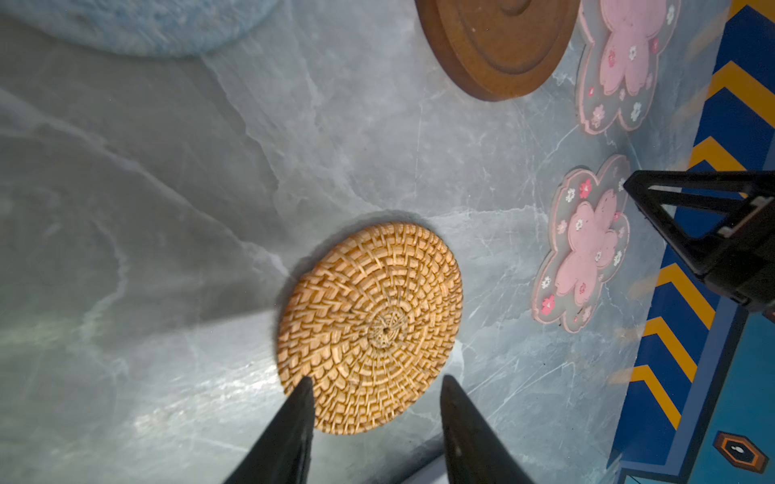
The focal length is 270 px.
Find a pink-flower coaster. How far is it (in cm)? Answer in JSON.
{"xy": [587, 222], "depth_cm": 23.1}
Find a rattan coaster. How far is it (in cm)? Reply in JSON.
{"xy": [369, 323], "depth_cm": 13.3}
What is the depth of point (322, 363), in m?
0.125
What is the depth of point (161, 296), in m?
0.093
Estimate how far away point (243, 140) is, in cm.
9.6
